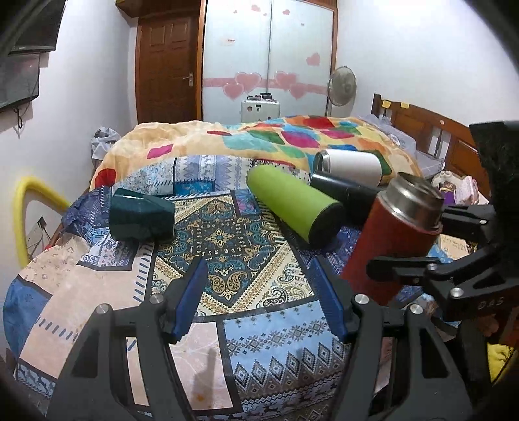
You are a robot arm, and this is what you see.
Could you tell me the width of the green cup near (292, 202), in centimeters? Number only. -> 6
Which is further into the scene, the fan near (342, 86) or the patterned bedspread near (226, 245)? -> fan
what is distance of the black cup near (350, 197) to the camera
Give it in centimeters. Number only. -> 27
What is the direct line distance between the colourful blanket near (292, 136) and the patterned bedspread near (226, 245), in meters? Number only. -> 0.69
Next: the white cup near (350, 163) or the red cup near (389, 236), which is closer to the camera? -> red cup
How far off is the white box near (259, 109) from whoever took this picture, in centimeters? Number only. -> 162
